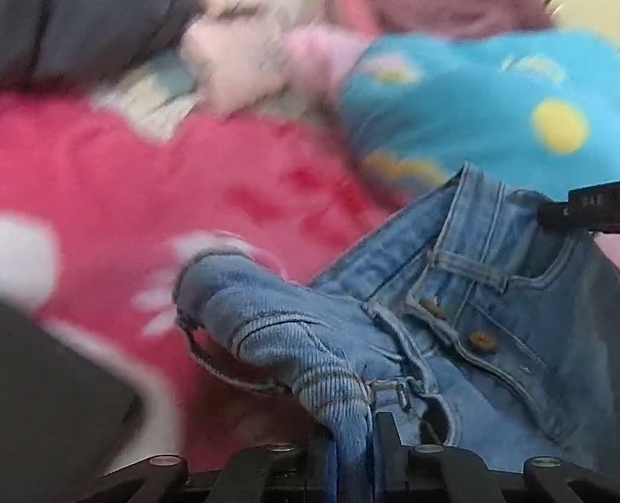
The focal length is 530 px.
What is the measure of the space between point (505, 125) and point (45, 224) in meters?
0.40

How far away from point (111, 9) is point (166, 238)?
18.7cm

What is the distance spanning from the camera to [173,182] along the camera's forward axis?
360 millimetres

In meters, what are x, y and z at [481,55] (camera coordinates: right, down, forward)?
(0.261, -0.313, 0.768)

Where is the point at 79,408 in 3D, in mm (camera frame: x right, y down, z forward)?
(-80, 52, 165)

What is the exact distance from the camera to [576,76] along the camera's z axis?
0.75 m

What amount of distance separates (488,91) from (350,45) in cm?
31.3

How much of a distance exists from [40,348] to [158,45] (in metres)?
0.33

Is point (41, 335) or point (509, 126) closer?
point (41, 335)

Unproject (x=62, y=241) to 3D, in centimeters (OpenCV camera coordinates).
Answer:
(-12.0, -0.7, 24.0)

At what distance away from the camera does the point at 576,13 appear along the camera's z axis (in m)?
1.76

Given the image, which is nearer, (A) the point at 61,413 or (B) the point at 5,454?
(B) the point at 5,454

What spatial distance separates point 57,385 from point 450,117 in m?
0.42

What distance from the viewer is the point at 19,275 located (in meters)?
0.19

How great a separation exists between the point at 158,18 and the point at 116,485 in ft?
1.27

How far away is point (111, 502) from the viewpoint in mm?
80

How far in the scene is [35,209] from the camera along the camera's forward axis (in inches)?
9.79

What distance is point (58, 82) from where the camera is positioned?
1.128 ft

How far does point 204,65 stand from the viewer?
0.47 meters

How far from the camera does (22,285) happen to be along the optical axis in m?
0.19

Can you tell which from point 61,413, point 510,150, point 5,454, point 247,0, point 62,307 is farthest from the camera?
point 247,0

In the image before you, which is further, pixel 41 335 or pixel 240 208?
pixel 240 208

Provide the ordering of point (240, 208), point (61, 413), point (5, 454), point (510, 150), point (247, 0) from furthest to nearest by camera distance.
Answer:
point (247, 0)
point (510, 150)
point (240, 208)
point (61, 413)
point (5, 454)
